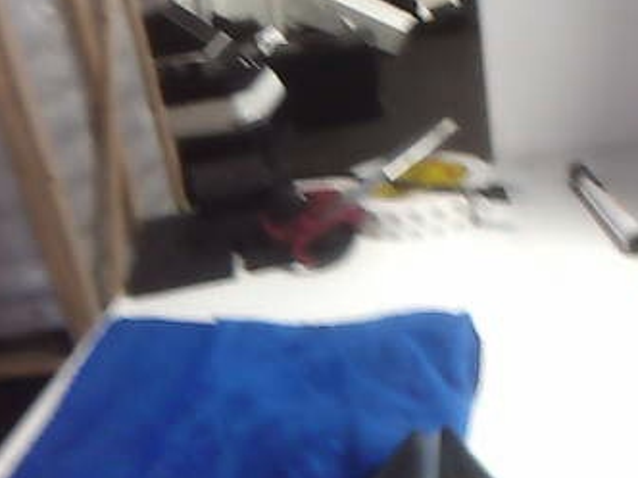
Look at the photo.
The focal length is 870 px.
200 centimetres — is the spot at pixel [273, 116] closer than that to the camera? no
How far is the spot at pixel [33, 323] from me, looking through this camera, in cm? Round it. 239 centimetres
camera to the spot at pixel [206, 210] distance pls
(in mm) 652 millimetres
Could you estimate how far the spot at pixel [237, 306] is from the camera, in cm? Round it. 59 centimetres
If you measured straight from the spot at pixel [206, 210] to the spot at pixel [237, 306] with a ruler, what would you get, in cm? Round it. 10 centimetres
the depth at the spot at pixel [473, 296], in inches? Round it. 21 inches
